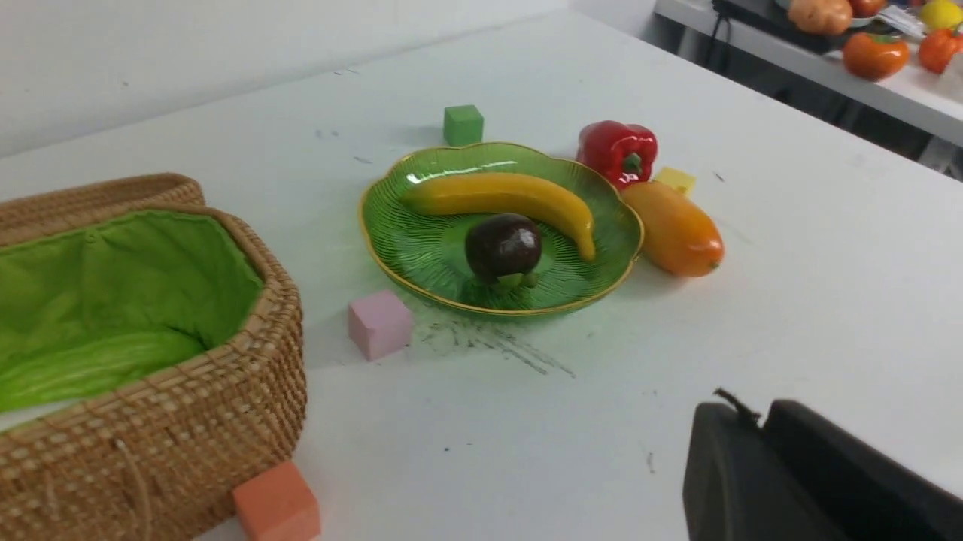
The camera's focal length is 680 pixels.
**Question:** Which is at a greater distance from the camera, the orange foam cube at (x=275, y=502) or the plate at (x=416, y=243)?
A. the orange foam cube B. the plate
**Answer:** B. the plate

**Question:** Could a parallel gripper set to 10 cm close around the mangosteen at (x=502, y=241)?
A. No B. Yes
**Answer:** B. Yes

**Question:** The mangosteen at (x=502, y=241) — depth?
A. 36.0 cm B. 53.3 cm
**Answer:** B. 53.3 cm

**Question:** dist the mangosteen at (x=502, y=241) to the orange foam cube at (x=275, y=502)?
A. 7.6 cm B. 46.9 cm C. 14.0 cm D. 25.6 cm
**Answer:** D. 25.6 cm

